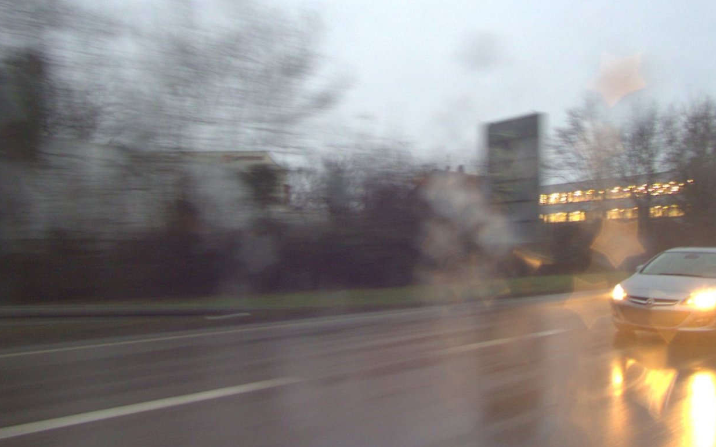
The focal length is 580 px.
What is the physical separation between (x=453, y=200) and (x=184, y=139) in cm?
1226

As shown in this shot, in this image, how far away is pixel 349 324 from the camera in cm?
1026

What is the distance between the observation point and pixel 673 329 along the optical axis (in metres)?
8.88

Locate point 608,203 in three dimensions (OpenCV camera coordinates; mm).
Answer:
(14610, -1095, 33630)

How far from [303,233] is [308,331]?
7.75 metres

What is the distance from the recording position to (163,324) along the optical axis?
962 cm

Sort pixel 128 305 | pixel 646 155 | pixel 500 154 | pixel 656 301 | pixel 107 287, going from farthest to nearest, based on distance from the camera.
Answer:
pixel 646 155
pixel 500 154
pixel 107 287
pixel 128 305
pixel 656 301

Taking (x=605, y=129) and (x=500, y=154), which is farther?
(x=605, y=129)

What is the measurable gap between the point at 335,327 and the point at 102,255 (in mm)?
6010

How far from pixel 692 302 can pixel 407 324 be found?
4.49m

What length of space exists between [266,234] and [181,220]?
9.52 feet

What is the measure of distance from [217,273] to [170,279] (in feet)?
5.64

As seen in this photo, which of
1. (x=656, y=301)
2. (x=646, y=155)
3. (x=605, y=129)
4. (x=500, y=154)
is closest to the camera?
(x=656, y=301)

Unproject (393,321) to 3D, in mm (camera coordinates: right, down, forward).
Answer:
(652, 1739, 10536)

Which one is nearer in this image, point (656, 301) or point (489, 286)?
point (656, 301)

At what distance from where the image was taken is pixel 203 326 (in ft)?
32.2

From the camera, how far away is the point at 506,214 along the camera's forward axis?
2033 cm

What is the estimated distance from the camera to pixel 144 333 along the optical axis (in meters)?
9.05

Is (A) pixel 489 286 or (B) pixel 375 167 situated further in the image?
(B) pixel 375 167

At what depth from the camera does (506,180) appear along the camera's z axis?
20.4m

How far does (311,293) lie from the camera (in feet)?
52.3

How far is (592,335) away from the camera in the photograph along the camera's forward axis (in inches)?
359

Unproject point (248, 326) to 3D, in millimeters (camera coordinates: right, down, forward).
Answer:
(-1920, 1741, 10069)
